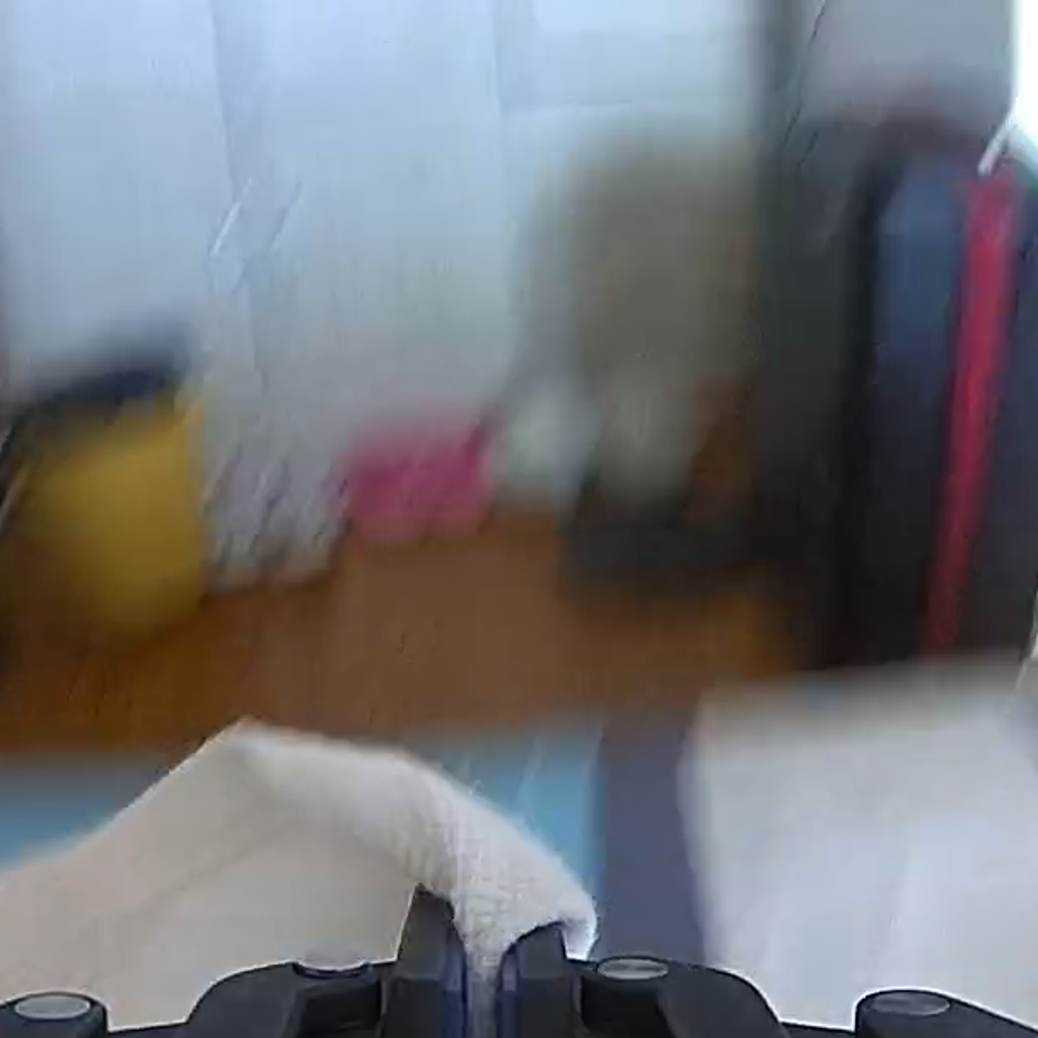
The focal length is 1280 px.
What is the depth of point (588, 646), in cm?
133.1
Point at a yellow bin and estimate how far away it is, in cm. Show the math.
Position in the image: (113, 485)
Endpoints: (106, 378), (118, 638)
Apparent size = √((118 - 106)² + (638 - 378)²) = 260 px
Real size ≈ 28.5 cm
Depth = focal length × real size / apparent size = 1280 × 28.5 / 260 = 140.3 cm
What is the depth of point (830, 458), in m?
1.016
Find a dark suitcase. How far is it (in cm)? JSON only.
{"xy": [919, 301], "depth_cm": 91.3}
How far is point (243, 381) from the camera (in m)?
1.604
